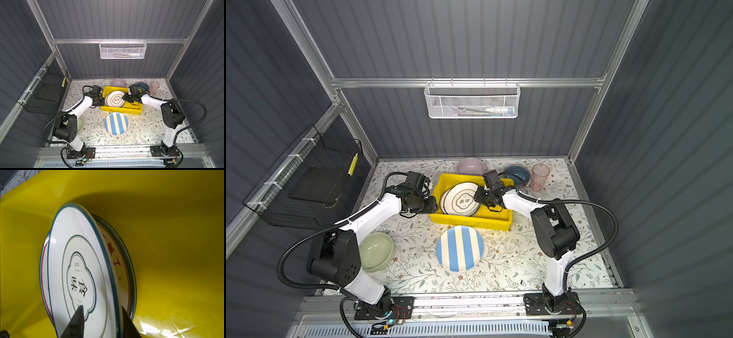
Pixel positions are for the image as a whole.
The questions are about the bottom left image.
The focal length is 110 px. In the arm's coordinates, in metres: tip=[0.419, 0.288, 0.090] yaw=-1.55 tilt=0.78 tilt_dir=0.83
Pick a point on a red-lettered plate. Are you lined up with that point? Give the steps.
Red-lettered plate: at (119, 264)
Going straight down, the gripper lands at: (108, 305)
Offset right in the picture ≈ 0.008 m
Offset up in the picture ≈ 0.038 m
Picture right, in the arm's axes = (cos(yaw), sin(yaw)) = (cos(-1.55), sin(-1.55)) = (0.021, -1.000)
Picture up, in the arm's axes = (-sin(yaw), cos(yaw)) = (1.000, 0.021)
Move = offset right * picture right + offset up * picture up = 0.008 * (0.021, -1.000) + 0.038 * (1.000, 0.021) = (0.038, -0.007) m
Goal = tip + move = (0.419, 0.288) + (0.038, -0.007) = (0.457, 0.281) m
Distance to move = sqrt(0.038^2 + (-0.007)^2) = 0.039 m
Lined up (within 0.02 m)? 0.039 >= 0.02, so no
